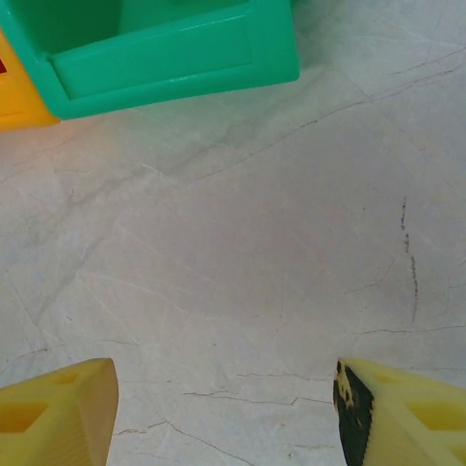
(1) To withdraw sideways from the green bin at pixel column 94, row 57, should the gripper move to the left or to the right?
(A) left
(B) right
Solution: (B)
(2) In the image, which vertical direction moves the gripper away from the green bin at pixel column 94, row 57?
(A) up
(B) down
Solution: (B)
